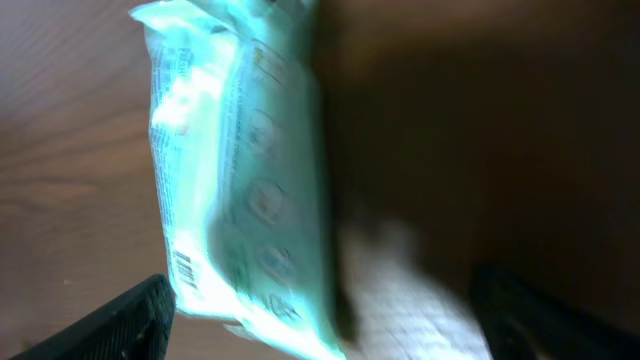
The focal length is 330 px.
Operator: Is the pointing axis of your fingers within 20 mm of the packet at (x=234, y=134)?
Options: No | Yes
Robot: No
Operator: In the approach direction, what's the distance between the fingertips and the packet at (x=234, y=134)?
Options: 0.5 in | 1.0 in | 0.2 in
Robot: 1.0 in
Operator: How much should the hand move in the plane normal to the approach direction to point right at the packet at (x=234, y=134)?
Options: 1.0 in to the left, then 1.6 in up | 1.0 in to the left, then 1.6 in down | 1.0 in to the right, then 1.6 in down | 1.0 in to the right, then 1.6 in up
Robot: 1.0 in to the left, then 1.6 in up
